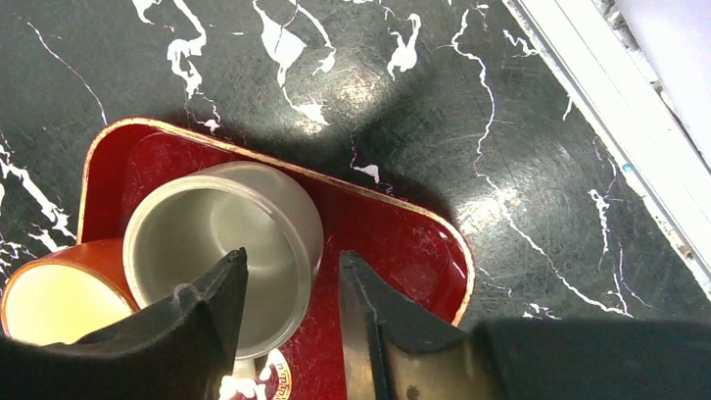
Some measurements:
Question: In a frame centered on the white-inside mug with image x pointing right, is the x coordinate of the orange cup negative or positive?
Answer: negative

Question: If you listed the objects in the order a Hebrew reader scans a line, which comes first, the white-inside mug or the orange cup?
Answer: the white-inside mug

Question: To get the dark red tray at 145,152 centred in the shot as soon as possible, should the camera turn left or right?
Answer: left

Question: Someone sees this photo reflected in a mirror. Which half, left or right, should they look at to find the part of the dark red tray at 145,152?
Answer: right

